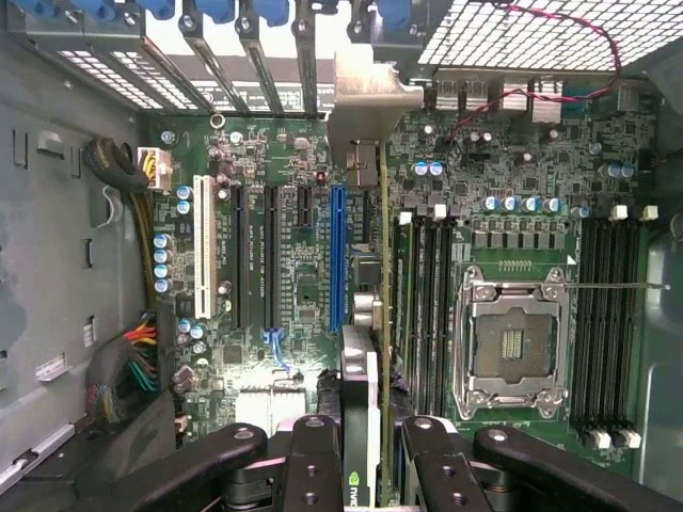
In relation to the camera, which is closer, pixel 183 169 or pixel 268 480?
pixel 268 480

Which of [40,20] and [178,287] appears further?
[178,287]

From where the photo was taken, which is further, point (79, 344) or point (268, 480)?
point (79, 344)

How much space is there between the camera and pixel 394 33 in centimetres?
15.3

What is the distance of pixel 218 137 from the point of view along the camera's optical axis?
25.9cm

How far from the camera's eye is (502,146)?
0.875 feet

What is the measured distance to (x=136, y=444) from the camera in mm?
200

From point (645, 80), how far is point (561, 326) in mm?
154

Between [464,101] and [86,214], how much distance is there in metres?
0.217

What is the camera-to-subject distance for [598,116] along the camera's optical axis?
26.3 centimetres

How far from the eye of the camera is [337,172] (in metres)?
0.263

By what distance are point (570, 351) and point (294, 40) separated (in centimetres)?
25.6

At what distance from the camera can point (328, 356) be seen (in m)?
0.273

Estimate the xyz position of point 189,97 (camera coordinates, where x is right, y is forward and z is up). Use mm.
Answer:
(-81, 223, 87)

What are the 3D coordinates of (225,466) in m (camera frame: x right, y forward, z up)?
(-0.024, 0.089, -0.044)

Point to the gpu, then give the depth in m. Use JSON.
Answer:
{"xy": [362, 395], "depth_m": 0.128}

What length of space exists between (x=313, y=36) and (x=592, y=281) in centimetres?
23.4

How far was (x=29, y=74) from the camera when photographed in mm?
162
